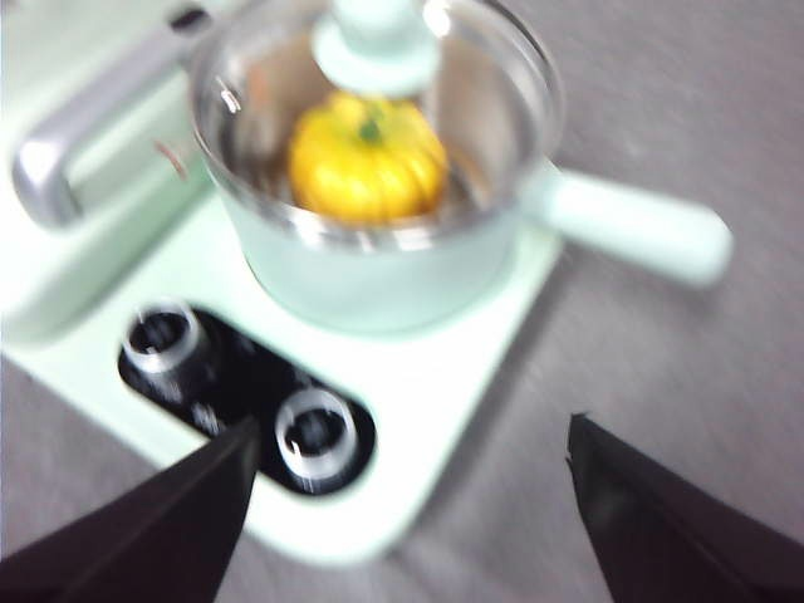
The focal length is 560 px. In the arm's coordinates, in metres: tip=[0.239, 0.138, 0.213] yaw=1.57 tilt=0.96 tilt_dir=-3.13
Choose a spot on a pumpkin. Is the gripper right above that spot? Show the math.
Pumpkin: at (367, 162)
Where the gripper would land: (416, 573)
Error right in the image ≈ -0.023 m
Error up in the image ≈ 0.164 m
Image right, in the arm's axes = (cos(yaw), sin(yaw)) = (cos(1.57), sin(1.57)) = (0.001, 1.000)
Image up, in the arm's axes = (-sin(yaw), cos(yaw)) = (-1.000, 0.001)
Move = error right · image right + error up · image up = -0.023 · (0.001, 1.000) + 0.164 · (-1.000, 0.001) = (-0.164, -0.023) m
Target = tip + move = (0.239, 0.138) + (-0.164, -0.023) = (0.075, 0.115) m
Distance to move = √((-0.164)² + (-0.023)²) = 0.166 m
Lined up (within 0.02 m)? 0.166 ≥ 0.02, so no
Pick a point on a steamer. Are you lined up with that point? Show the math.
Steamer: at (378, 269)
Where the gripper would land: (416, 573)
Error right in the image ≈ -0.015 m
Error up in the image ≈ 0.092 m
Image right, in the arm's axes = (cos(yaw), sin(yaw)) = (cos(1.57), sin(1.57)) = (0.001, 1.000)
Image up, in the arm's axes = (-sin(yaw), cos(yaw)) = (-1.000, 0.001)
Move = error right · image right + error up · image up = -0.015 · (0.001, 1.000) + 0.092 · (-1.000, 0.001) = (-0.092, -0.015) m
Target = tip + move = (0.239, 0.138) + (-0.092, -0.015) = (0.147, 0.123) m
Distance to move = √((-0.092)² + (-0.015)²) = 0.093 m
Lined up (within 0.02 m)? 0.093 ≥ 0.02, so no
